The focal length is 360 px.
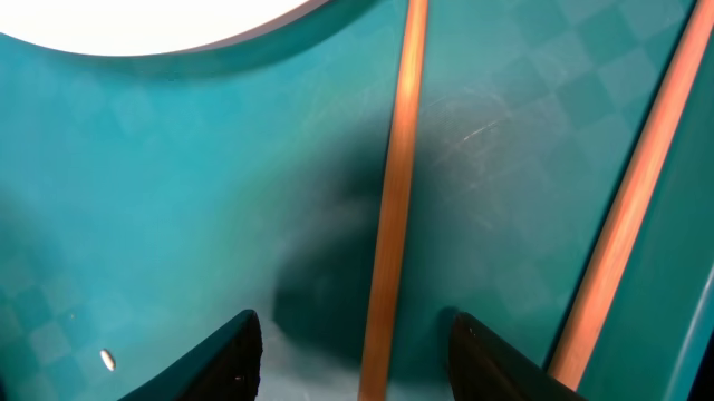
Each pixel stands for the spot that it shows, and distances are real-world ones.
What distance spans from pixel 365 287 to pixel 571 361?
5.7 cm

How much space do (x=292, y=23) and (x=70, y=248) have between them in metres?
0.099

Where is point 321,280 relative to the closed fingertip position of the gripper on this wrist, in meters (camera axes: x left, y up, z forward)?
(0.009, 0.011, 0.009)

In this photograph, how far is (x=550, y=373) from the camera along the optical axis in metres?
0.096

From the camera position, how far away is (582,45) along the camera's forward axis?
9.4 centimetres

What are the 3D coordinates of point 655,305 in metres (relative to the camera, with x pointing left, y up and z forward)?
(-0.076, -0.027, 0.091)

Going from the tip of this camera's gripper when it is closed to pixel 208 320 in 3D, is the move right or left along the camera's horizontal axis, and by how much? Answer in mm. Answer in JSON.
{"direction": "left", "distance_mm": 44}

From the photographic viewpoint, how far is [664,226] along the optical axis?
0.301ft

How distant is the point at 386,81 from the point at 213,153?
2.15 inches

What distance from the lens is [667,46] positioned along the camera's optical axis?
0.092 m

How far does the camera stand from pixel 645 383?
0.293ft

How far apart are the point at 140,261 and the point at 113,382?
4.0cm

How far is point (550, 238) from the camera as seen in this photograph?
0.316ft

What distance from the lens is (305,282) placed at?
10.5 centimetres

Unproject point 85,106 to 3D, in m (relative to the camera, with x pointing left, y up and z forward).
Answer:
(0.084, 0.029, 0.113)

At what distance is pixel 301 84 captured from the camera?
4.09 inches

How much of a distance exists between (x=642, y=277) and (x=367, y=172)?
77mm

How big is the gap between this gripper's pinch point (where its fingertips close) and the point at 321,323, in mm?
13

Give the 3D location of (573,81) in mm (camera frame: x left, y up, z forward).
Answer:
(-58, 31, 95)

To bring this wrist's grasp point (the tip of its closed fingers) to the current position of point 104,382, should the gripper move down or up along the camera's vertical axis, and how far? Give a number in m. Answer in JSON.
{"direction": "down", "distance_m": 0.023}

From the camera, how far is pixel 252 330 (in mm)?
90

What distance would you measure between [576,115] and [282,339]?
10.2 centimetres
